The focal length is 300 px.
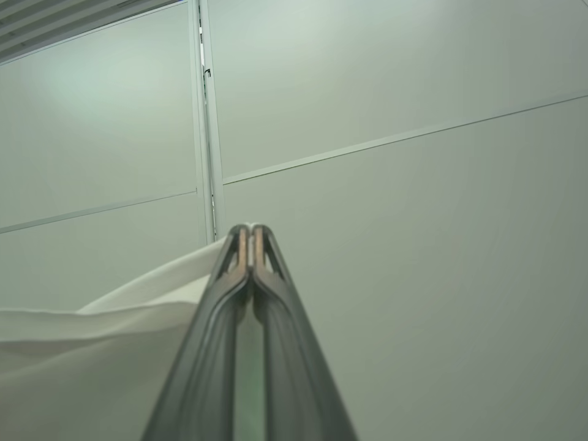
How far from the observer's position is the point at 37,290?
0.641 m

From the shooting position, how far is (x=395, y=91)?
70.1 centimetres

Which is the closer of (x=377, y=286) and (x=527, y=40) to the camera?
(x=377, y=286)

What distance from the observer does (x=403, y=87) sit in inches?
27.60

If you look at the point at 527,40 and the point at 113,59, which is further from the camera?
the point at 113,59

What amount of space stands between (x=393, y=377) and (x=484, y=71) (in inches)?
25.67

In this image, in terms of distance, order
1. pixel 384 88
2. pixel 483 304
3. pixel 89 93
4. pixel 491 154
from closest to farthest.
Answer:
pixel 483 304, pixel 491 154, pixel 384 88, pixel 89 93

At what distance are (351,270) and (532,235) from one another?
12.38 inches

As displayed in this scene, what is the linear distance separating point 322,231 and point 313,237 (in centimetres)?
2.2

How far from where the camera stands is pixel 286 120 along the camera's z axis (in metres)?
0.713

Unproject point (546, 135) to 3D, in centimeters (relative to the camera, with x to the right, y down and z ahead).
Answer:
(48.5, -16.4, 62.4)

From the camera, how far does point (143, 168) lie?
28.49 inches

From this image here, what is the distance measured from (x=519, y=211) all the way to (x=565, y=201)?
0.262 ft

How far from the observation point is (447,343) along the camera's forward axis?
527 millimetres

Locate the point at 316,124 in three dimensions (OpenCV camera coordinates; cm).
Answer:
(5.1, -22.3, 70.0)

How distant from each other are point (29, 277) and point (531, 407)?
1.040m

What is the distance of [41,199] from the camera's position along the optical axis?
73.1 cm

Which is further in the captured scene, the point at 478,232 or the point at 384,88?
the point at 384,88

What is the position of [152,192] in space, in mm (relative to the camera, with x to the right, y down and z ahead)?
(-347, -69, 698)

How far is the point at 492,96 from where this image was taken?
665mm

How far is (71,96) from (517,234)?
1.195 m

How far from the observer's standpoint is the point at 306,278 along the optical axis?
0.591 metres

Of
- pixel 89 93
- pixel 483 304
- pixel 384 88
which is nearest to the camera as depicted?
pixel 483 304
